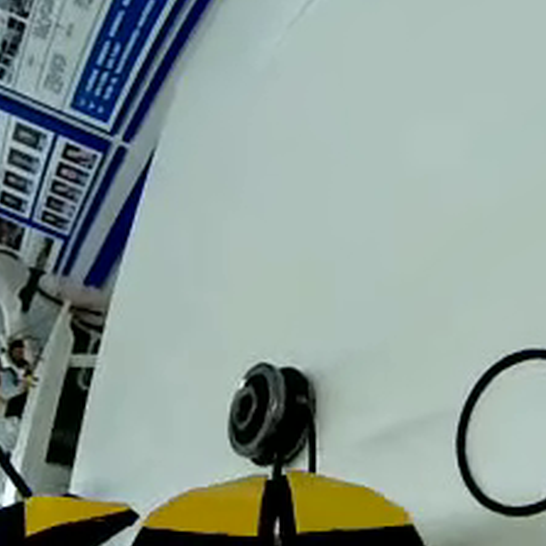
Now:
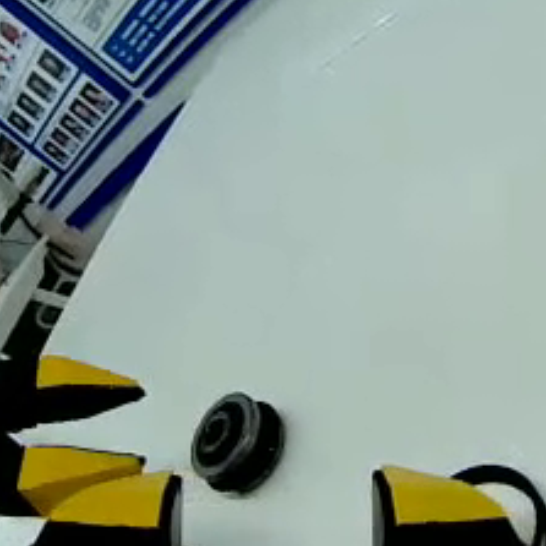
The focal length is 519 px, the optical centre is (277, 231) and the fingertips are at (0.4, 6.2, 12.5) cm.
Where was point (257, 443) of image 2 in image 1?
[286, 407]
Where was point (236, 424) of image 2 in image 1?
[262, 395]
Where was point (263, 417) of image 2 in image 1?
[287, 381]
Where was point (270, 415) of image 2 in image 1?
[295, 377]
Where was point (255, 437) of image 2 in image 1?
[283, 402]
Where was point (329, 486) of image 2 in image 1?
[367, 424]
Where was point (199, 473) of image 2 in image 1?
[240, 453]
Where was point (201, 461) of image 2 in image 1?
[239, 440]
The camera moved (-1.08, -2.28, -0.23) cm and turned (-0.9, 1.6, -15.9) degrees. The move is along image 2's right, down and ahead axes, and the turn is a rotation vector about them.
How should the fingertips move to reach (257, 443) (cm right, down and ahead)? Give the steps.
Same point in image 1: (286, 407)
Lens distortion: too large to triangulate
Depth by eye ~ 19.7 cm
Right of the camera ~ -0.8 cm
Down from the camera ~ 8.5 cm
From the fingertips = (right, down, depth) - fingertips = (-0.8, 8.5, 19.7) - (0.4, 6.2, 12.5) = (-1.2, 2.3, 7.2) cm
If I closed now, would that point be between the fingertips? no
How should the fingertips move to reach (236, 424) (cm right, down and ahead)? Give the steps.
Same point in image 1: (262, 395)
Lens distortion: too large to triangulate
Depth by eye ~ 20.5 cm
Right of the camera ~ -1.7 cm
Down from the camera ~ 8.0 cm
From the fingertips = (right, down, depth) - fingertips = (-1.7, 8.0, 20.5) - (0.4, 6.2, 12.5) = (-2.1, 1.8, 8.0) cm
If I closed now, would that point be between the fingertips? no
